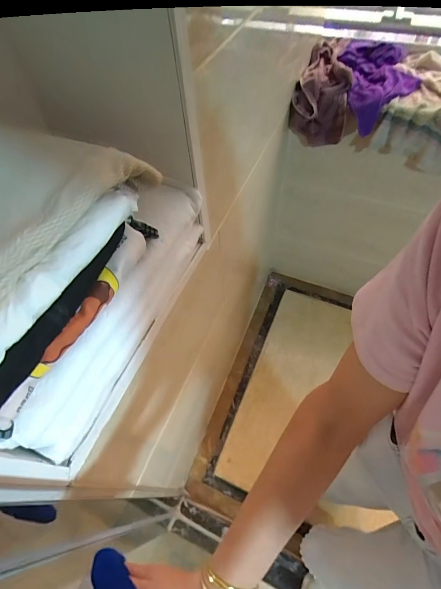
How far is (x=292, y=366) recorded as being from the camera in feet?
4.44

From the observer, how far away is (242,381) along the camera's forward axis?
1.35m

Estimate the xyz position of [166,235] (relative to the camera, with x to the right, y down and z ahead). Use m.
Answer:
(-0.078, -0.085, 0.444)

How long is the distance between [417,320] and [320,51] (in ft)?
3.29

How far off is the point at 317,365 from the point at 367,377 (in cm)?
113.0

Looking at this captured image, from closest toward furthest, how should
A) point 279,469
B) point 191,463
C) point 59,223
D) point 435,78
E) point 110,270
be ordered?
point 59,223 → point 279,469 → point 110,270 → point 435,78 → point 191,463

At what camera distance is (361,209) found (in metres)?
1.06

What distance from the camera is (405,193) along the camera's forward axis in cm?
105.1

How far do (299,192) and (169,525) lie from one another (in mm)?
1201

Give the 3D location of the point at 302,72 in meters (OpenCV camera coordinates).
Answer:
(0.245, -0.662, 0.923)

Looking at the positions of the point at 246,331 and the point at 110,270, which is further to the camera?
the point at 246,331

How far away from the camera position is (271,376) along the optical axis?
4.406 feet

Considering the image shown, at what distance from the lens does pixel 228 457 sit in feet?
3.91

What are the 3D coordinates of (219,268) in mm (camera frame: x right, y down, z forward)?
(-4, -103, 1250)

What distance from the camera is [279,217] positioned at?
1190 mm

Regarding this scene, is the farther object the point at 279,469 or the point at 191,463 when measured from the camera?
the point at 191,463

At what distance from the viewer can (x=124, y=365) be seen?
442mm

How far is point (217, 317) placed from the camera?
1368mm

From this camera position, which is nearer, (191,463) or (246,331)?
(191,463)

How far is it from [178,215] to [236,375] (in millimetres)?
1025

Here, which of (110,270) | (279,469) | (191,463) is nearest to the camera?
(279,469)

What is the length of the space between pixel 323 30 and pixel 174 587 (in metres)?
1.02

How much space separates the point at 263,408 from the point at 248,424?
0.09 m
